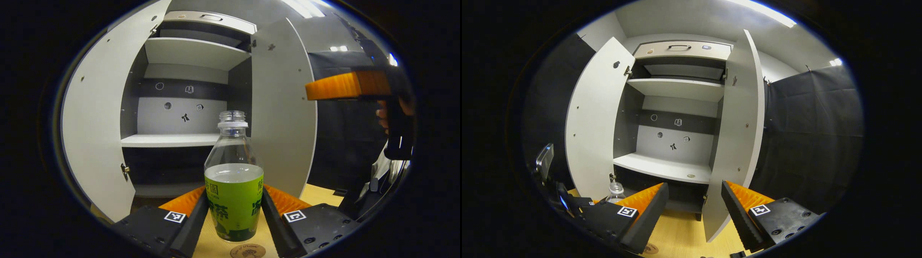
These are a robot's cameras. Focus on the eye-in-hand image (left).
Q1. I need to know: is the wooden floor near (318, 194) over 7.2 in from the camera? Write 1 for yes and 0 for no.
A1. 1

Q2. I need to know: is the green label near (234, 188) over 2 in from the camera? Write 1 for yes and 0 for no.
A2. 1

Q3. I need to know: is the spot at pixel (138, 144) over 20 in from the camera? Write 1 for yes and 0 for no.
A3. 0

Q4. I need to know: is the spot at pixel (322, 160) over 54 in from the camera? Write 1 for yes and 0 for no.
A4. 0

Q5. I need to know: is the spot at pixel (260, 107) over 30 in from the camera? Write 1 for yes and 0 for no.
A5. 0

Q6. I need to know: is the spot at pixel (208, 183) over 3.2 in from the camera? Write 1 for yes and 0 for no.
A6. 1

